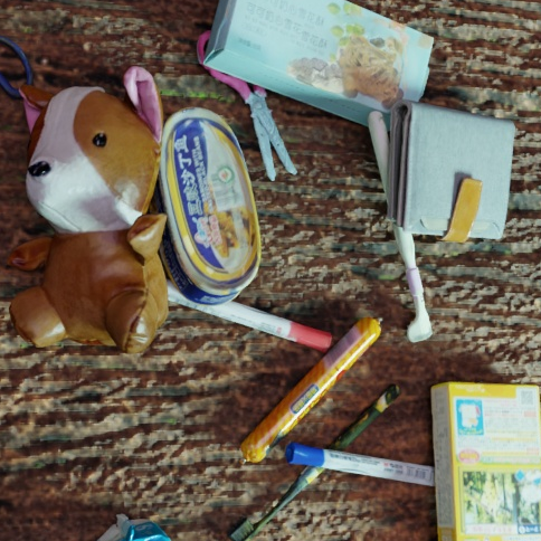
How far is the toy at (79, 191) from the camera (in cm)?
73.3
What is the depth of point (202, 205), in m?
0.76
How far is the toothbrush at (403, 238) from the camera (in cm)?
82.2
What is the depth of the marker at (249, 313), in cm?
81.5
